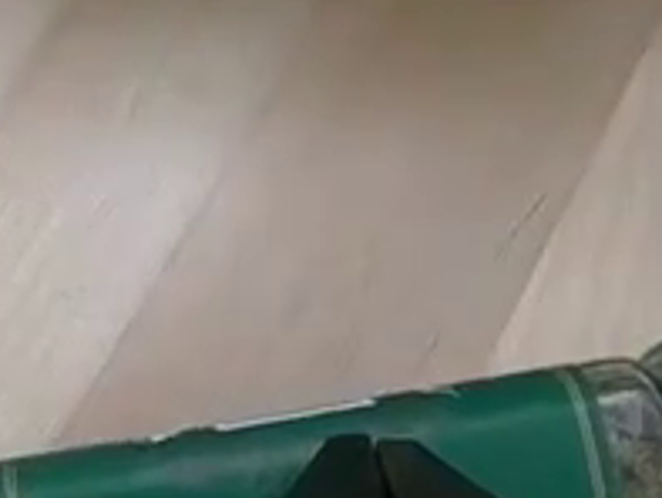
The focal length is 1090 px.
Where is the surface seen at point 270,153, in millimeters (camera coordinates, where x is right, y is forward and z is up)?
(-9, 156, 13)

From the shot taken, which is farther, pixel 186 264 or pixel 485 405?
pixel 186 264

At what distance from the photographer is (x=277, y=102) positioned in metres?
0.16

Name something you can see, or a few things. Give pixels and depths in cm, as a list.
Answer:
- green-labelled jar (522, 459): 11.0 cm

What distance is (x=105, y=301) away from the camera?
0.480ft

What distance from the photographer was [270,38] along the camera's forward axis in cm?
15.9

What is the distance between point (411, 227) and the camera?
0.16 metres

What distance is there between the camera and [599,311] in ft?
0.53

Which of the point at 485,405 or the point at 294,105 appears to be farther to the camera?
the point at 294,105

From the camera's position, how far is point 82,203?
5.84 inches

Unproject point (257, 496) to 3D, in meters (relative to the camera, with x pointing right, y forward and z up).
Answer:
(-0.007, 0.101, -0.023)

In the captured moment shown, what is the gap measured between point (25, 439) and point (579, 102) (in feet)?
0.31

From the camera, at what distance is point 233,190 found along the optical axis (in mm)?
153

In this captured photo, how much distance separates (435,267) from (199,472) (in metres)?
0.07

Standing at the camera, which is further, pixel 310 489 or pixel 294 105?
pixel 294 105

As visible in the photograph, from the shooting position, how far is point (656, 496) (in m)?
0.11

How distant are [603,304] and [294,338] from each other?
1.81 inches

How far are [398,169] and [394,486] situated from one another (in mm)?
74
